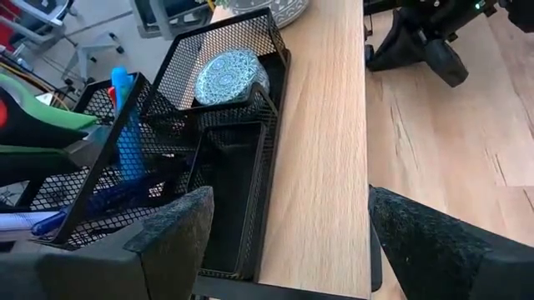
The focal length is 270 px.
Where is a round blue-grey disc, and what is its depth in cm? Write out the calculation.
Pixel: (231, 75)
Opposite edges: (195, 80), (265, 71)
Span in the image = √((265 − 195)² + (80 − 71)²) = 71 px
True span ≈ 6.2 cm
Depth = focal length × true span / span in the image = 270 × 6.2 / 71 = 23.6 cm
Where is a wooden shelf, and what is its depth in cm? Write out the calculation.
Pixel: (324, 125)
Opposite edges: (278, 149), (366, 149)
Span in the image = 366 − 278 = 88 px
True span ≈ 6.7 cm
Depth = focal length × true span / span in the image = 270 × 6.7 / 88 = 20.6 cm
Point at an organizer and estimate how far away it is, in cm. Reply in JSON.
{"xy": [232, 188], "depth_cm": 20.3}
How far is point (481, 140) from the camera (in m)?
0.300
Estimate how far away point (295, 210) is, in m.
0.188
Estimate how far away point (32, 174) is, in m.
0.141
